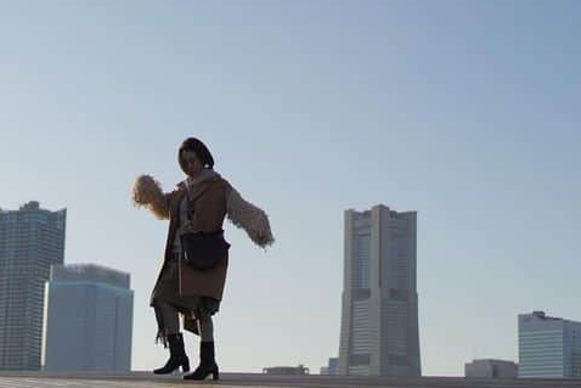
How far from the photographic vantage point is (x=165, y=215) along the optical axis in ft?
27.7

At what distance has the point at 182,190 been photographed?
8020 mm

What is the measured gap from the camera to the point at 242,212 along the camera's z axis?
25.9 ft

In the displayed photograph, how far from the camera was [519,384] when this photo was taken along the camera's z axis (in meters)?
6.13

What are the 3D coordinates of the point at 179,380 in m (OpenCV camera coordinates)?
(-0.80, 1.34, 7.26)

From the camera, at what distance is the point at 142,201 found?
839cm

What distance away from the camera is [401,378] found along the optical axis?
313 inches

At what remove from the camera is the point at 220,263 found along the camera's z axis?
25.3 feet

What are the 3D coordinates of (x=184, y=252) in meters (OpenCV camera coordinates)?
(-0.81, 0.44, 7.64)

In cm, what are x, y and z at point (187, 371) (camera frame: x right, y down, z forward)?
(-82, 142, 806)

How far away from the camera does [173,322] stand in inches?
314

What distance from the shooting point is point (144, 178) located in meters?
8.46
